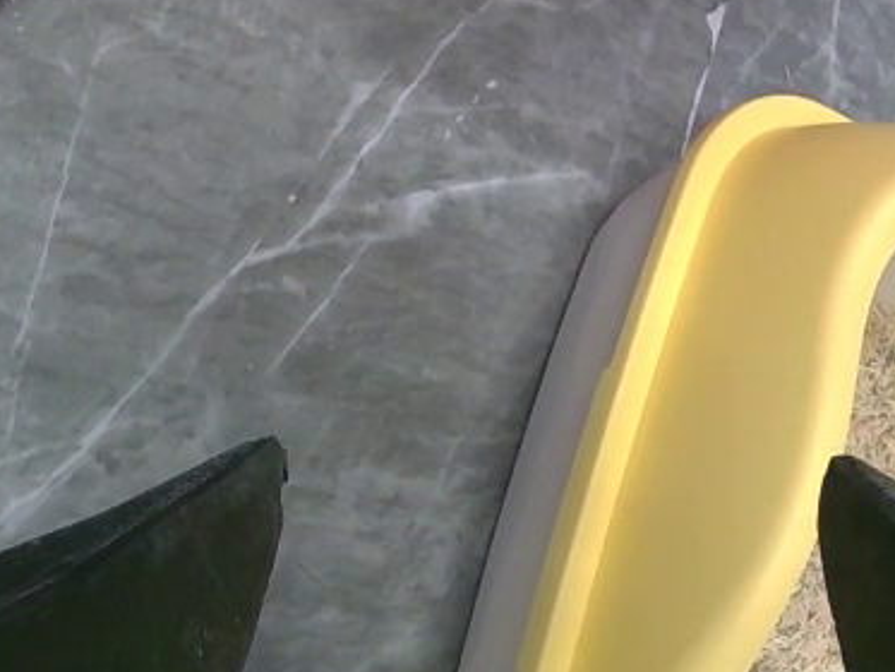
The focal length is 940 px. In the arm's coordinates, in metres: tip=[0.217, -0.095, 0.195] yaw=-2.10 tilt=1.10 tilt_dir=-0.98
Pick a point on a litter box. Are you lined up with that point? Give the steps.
Litter box: pixel (651, 546)
Where the gripper would land if it went straight down: (181, 434)
Gap right in the picture: about 0.109 m
Gap up in the picture: about -0.031 m
Picture right, in the arm's axes = (cos(yaw), sin(yaw)) = (cos(-2.10), sin(-2.10)) = (-0.505, -0.863)
Picture up, in the arm's axes = (-sin(yaw), cos(yaw)) = (0.863, -0.505)
Move = gap right * picture right + gap up * picture up = 0.109 * (-0.505, -0.863) + (-0.031) * (0.863, -0.505) = (-0.082, -0.078) m
New position = tip + move = (0.217, -0.095) + (-0.082, -0.078) = (0.135, -0.173) m
Length of the move = sqrt((-0.082)^2 + (-0.078)^2) = 0.113 m
Lined up (within 0.02 m)? 0.113 >= 0.02, so no
